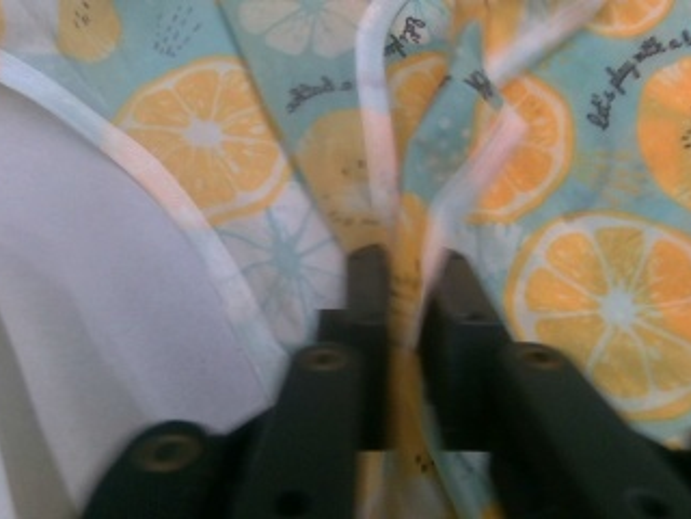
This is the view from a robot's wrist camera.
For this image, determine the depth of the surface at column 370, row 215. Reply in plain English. Approximately 4.2 inches.
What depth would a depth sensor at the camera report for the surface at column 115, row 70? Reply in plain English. 5.0 inches, roughly.
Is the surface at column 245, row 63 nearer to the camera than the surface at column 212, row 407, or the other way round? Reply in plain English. The surface at column 212, row 407 is nearer the lens.
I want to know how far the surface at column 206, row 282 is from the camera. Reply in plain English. Estimated at 4.2 inches.
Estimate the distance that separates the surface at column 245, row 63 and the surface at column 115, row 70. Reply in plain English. Estimated: 1.4 inches.
